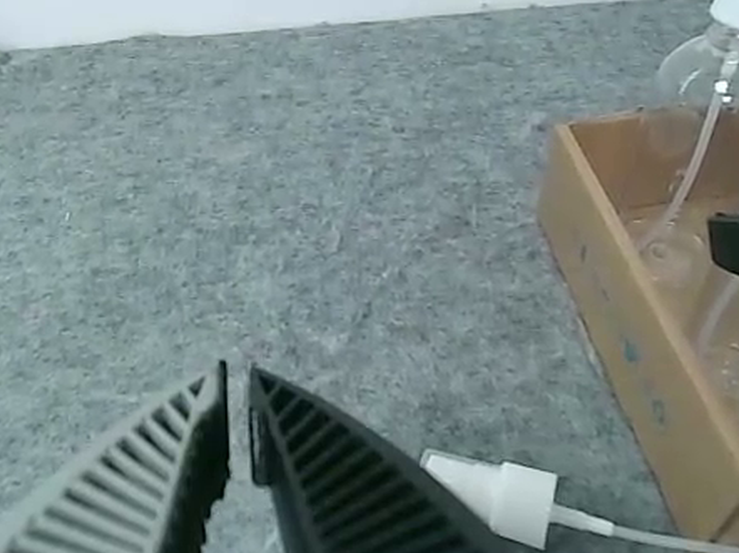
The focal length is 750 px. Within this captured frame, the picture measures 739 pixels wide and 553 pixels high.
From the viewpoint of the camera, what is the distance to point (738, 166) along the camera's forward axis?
13.64 inches

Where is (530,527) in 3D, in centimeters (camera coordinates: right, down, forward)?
(4.9, 7.6, 23.6)

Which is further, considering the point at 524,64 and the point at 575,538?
the point at 524,64

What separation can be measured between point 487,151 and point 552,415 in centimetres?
15.4

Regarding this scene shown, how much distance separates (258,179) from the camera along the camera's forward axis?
386 millimetres

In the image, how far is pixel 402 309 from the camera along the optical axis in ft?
1.08

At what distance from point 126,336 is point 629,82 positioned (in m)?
0.31

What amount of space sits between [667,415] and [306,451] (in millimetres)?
186

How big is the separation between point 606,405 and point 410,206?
13.2cm

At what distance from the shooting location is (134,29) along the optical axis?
50.0 centimetres

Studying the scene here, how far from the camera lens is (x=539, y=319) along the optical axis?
32.4 centimetres

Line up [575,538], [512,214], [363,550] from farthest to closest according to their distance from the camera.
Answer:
[512,214] > [575,538] > [363,550]

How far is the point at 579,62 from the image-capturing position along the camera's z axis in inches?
17.70

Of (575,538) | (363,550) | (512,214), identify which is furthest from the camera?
(512,214)

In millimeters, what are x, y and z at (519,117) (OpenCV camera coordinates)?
(81, -86, 414)

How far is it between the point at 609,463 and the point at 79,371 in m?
0.21

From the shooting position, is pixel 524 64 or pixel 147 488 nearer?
pixel 147 488

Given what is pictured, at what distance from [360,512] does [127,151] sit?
34.3 centimetres

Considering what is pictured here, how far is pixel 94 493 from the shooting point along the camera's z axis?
0.10 metres

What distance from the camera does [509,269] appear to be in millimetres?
343

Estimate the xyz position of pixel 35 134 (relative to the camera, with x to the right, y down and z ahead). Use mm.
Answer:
(-185, -79, 406)

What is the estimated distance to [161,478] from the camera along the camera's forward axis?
3.90 inches

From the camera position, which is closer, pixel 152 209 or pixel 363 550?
pixel 363 550
